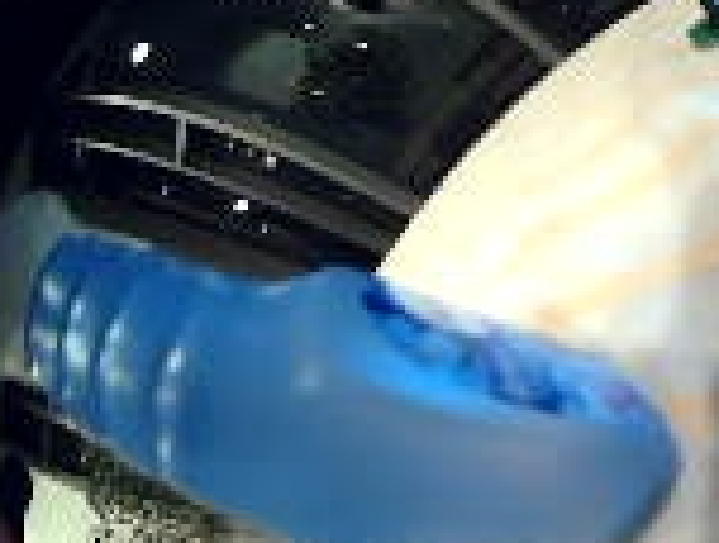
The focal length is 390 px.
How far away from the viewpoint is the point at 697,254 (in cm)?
10.9

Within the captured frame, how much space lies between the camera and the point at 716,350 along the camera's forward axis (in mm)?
85

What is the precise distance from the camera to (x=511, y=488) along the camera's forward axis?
0.072 m

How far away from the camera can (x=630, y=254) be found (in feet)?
0.476

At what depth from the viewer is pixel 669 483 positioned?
77 mm

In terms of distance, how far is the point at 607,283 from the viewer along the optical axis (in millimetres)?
152

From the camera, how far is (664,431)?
3.29 inches

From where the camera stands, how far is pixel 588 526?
73 mm

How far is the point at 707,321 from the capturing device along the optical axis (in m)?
0.093
